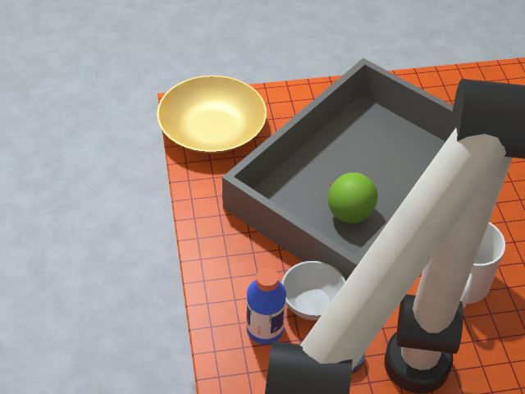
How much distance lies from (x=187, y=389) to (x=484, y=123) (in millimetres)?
1379

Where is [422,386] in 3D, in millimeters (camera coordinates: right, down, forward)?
(219, 258, 1190)

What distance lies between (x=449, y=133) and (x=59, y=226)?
4.000ft

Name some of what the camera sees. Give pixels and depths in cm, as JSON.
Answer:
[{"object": "bottle", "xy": [266, 307], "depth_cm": 118.6}]

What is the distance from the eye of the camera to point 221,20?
2.93 metres

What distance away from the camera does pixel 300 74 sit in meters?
2.76

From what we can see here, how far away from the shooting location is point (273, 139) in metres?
1.42

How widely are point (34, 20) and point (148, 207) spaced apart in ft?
3.04

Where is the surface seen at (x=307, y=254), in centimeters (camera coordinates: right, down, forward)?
(6.8, 8.7, 133.1)

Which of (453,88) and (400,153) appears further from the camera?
(453,88)

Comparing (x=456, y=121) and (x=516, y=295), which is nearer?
(x=456, y=121)

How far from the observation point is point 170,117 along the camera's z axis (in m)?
1.53

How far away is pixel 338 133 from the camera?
1.53 m

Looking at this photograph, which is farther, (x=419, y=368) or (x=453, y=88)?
(x=453, y=88)

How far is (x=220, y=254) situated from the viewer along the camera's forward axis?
1.36 m

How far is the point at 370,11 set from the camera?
9.786 ft

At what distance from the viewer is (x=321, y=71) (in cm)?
277.6

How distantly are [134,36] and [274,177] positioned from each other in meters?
1.55
